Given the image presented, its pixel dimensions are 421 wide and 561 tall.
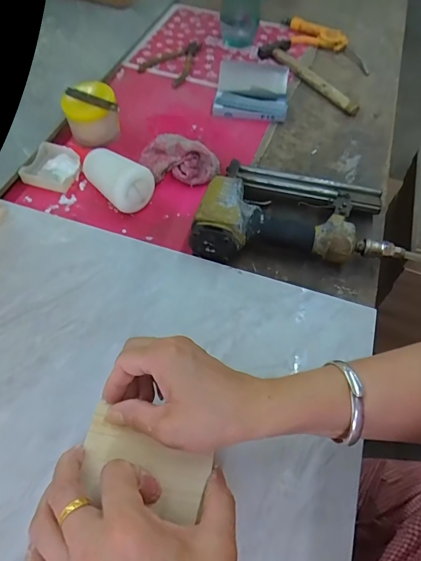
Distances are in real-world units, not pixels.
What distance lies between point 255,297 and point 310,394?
0.187m

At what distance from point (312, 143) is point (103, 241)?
1.209 ft

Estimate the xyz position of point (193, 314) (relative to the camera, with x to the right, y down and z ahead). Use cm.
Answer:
(-1.9, 3.8, 42.5)

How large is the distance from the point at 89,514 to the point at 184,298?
23.8 centimetres

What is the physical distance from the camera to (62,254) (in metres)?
0.457

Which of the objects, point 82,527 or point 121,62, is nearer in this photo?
point 82,527

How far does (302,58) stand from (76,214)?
0.551 meters

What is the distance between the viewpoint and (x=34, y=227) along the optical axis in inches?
18.69

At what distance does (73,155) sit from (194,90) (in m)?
0.262

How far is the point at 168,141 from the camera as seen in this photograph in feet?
1.845

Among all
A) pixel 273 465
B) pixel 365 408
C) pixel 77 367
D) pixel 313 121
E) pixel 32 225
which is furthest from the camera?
pixel 313 121

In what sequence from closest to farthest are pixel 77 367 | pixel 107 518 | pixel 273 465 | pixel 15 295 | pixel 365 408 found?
pixel 107 518 → pixel 365 408 → pixel 273 465 → pixel 77 367 → pixel 15 295

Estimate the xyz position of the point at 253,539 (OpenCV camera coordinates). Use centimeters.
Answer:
(3.5, 21.4, 31.4)

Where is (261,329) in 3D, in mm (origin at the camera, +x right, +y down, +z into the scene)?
(56, 54, 420)

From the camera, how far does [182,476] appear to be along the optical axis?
284mm

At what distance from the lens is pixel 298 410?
26.3 centimetres

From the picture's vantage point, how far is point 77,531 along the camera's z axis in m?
0.225

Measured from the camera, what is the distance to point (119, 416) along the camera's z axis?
29.3 cm

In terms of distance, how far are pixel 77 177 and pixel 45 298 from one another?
22.1cm

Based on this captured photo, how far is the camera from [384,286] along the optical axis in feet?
2.095

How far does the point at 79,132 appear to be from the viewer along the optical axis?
58.7cm

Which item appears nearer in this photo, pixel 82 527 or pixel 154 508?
pixel 82 527

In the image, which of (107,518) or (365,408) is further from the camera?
(365,408)
